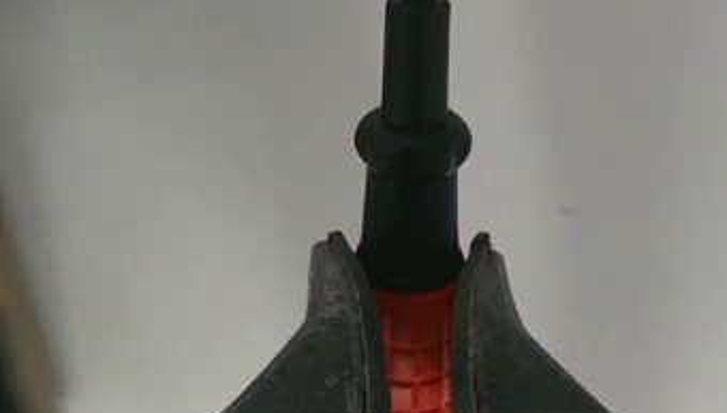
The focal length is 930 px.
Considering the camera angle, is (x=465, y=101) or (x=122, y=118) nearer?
(x=465, y=101)

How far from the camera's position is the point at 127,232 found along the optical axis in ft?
1.394

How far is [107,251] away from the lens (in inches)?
16.91

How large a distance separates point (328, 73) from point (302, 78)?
0.011 m

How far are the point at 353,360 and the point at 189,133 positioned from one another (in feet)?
1.060

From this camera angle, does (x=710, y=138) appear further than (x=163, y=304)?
No

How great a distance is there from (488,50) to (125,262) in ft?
0.625

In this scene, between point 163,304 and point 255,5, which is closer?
point 255,5

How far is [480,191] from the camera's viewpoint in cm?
38.7

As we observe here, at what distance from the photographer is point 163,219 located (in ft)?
1.377

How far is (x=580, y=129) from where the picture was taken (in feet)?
1.221

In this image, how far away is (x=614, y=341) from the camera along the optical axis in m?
0.394

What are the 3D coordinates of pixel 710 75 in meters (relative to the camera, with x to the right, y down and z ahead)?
(0.139, -0.052, 0.356)

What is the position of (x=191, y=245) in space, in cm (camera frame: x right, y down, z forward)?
(-7.6, 1.7, 42.1)

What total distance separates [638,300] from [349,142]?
0.459 ft

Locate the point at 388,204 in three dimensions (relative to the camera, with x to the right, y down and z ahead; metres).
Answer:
(0.004, 0.000, 0.125)

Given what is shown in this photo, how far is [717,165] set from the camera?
36.5cm

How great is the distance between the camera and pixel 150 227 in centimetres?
42.2

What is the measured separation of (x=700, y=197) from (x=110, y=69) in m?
0.256

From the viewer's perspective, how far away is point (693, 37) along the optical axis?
13.91 inches

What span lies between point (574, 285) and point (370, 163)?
0.926 ft
